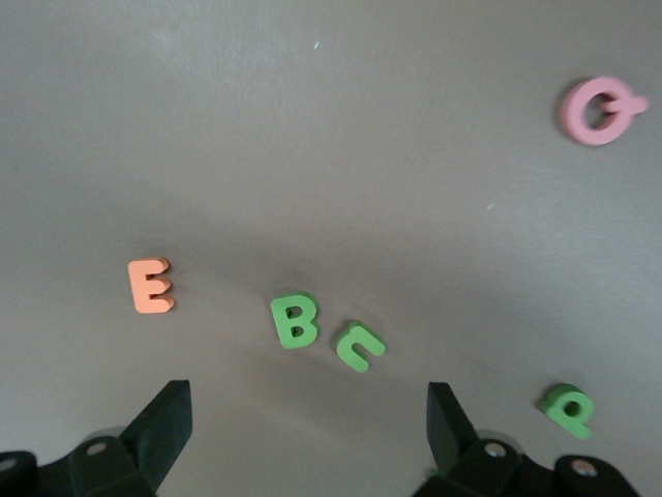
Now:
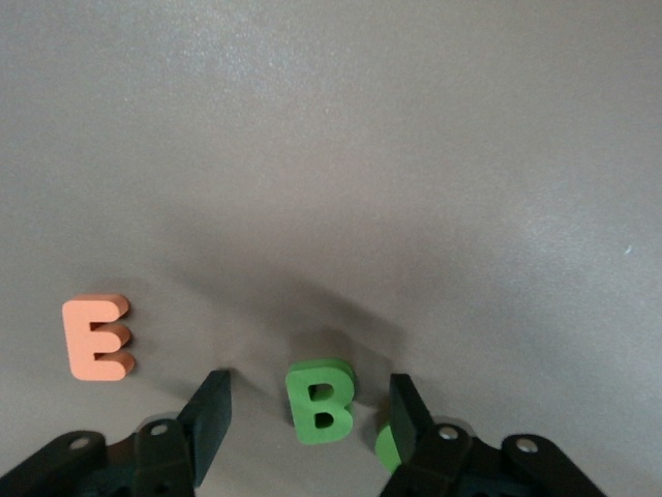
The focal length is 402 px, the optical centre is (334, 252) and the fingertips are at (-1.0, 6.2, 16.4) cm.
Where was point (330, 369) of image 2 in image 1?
[299, 296]
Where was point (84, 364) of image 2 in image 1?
[143, 302]
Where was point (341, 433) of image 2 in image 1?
[310, 340]
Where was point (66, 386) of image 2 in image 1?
[133, 316]
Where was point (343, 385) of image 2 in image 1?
[308, 307]
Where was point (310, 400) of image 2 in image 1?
[287, 318]
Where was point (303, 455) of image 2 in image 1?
[287, 358]
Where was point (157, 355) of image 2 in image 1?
[188, 296]
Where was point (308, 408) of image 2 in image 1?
[286, 323]
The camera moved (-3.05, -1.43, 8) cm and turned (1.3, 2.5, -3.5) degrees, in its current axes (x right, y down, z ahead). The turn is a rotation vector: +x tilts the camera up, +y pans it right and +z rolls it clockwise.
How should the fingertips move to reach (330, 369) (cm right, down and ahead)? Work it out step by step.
In image 1: (299, 296)
Lens distortion: small
Without the rotation = (299, 296) rotated by (-1.3, -2.5, 3.5) degrees = (278, 303)
Parallax in y = 303 - 369 = -66 px
Pixels from centre = 303 - 252 = 51 px
Depth = (focal length * move down - pixels from centre * move ahead) / parallax = (402 * (-1.43) - 51 * 8) / (-66) = (-574.86 - 408) / (-66) = -982.86 / (-66) = 14.9 cm
Right of the camera = (x - centre x) * depth / focal length = (330 - 334) * 14.9 / 402 = -0.1 cm
Down from the camera = (y - centre y) * depth / focal length = (369 - 252) * 14.9 / 402 = 4.3 cm
From the fingertips = (right, down, depth) - fingertips = (-0.1, 4.3, 14.9) - (-1.0, 6.2, 16.4) = (0.9, -1.9, -1.5) cm
Between the fingers? no
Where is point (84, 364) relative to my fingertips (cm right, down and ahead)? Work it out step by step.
In image 1: (143, 302)
Lens distortion: small
Without the rotation = (143, 302) rotated by (-1.3, -2.5, 3.5) degrees = (117, 300)
Parallax in y = 300 - 364 = -64 px
Pixels from centre = 300 - 252 = 48 px
Depth = (focal length * move down - pixels from centre * move ahead) / parallax = (402 * (-1.43) - 48 * 8) / (-64) = (-574.86 - 384) / (-64) = -958.86 / (-64) = 15.0 cm
Right of the camera = (x - centre x) * depth / focal length = (84 - 334) * 15.0 / 402 = -9.3 cm
Down from the camera = (y - centre y) * depth / focal length = (364 - 252) * 15.0 / 402 = 4.2 cm
From the fingertips = (right, down, depth) - fingertips = (-9.3, 4.2, 15.0) - (-1.0, 6.2, 16.4) = (-8.3, -2.0, -1.4) cm
Between the fingers? no
